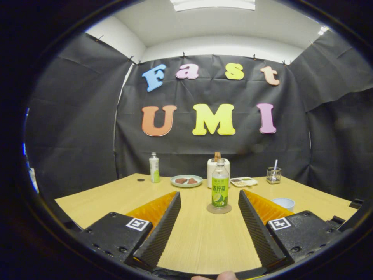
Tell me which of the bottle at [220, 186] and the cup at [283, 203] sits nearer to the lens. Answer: cup
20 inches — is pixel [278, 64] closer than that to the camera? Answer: no
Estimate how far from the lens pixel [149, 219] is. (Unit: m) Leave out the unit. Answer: 0.082
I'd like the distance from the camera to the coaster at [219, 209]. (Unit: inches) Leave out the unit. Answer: 14.0
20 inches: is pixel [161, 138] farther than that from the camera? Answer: yes
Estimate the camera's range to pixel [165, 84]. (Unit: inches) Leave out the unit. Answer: 39.6
